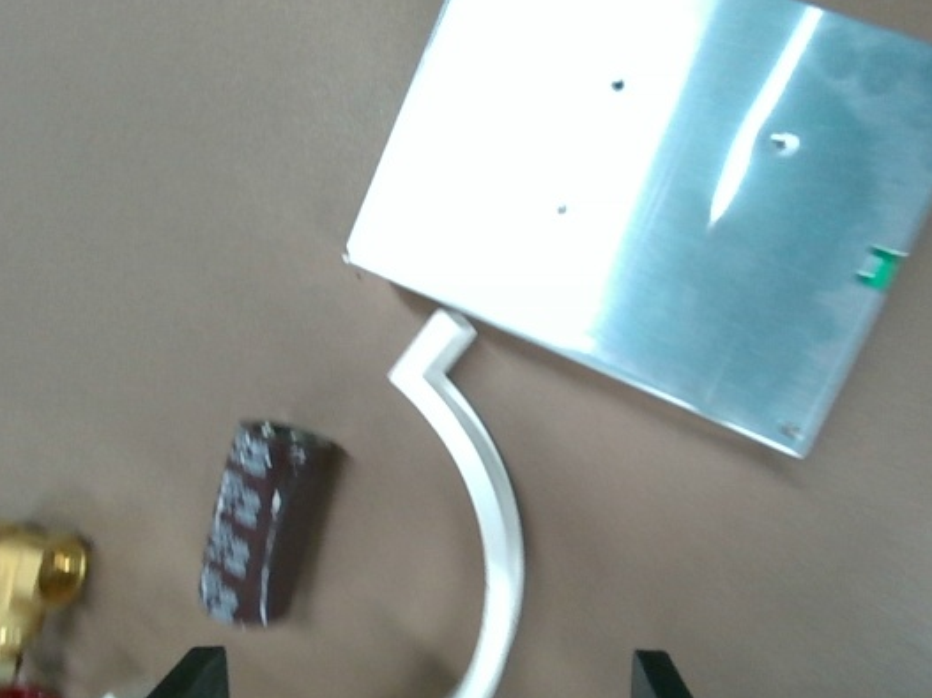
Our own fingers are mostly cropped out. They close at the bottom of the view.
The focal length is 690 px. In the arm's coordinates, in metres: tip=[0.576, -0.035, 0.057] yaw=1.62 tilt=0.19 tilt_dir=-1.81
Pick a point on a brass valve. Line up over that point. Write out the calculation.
Brass valve: pixel (16, 582)
Where the gripper would land: (476, 609)
Offset right in the image ≈ -0.159 m
Offset up in the image ≈ 0.009 m
Image right, in the arm's axes = (cos(yaw), sin(yaw)) = (cos(1.62), sin(1.62)) = (-0.049, 0.999)
Image up, in the arm's axes = (-sin(yaw), cos(yaw)) = (-0.999, -0.049)
Move = offset right * image right + offset up * image up = -0.159 * (-0.049, 0.999) + 0.009 * (-0.999, -0.049) = (-0.001, -0.159) m
New position = tip + move = (0.576, -0.035) + (-0.001, -0.159) = (0.575, -0.194) m
Distance to move = sqrt((-0.001)^2 + (-0.159)^2) = 0.159 m
Lined up before the move (within 0.02 m)? 0.159 >= 0.02, so no
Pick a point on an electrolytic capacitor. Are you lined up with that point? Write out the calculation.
Electrolytic capacitor: pixel (264, 523)
Where the gripper would land: (476, 609)
Offset right in the image ≈ -0.061 m
Offset up in the image ≈ 0.032 m
Image right, in the arm's axes = (cos(yaw), sin(yaw)) = (cos(1.62), sin(1.62)) = (-0.049, 0.999)
Image up, in the arm's axes = (-sin(yaw), cos(yaw)) = (-0.999, -0.049)
Move = offset right * image right + offset up * image up = -0.061 * (-0.049, 0.999) + 0.032 * (-0.999, -0.049) = (-0.029, -0.063) m
New position = tip + move = (0.576, -0.035) + (-0.029, -0.063) = (0.547, -0.098) m
Distance to move = sqrt((-0.029)^2 + (-0.063)^2) = 0.069 m
Lined up (within 0.02 m)? 0.069 >= 0.02, so no
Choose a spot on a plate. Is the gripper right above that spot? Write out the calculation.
Plate: pixel (662, 228)
Where the gripper would land: (476, 609)
Offset right in the image ≈ 0.058 m
Offset up in the image ≈ 0.111 m
Image right, in the arm's axes = (cos(yaw), sin(yaw)) = (cos(1.62), sin(1.62)) = (-0.049, 0.999)
Image up, in the arm's axes = (-sin(yaw), cos(yaw)) = (-0.999, -0.049)
Move = offset right * image right + offset up * image up = 0.058 * (-0.049, 0.999) + 0.111 * (-0.999, -0.049) = (-0.114, 0.053) m
New position = tip + move = (0.576, -0.035) + (-0.114, 0.053) = (0.462, 0.018) m
Distance to move = sqrt((-0.114)^2 + 0.053^2) = 0.126 m
Lined up (within 0.02 m)? 0.126 >= 0.02, so no
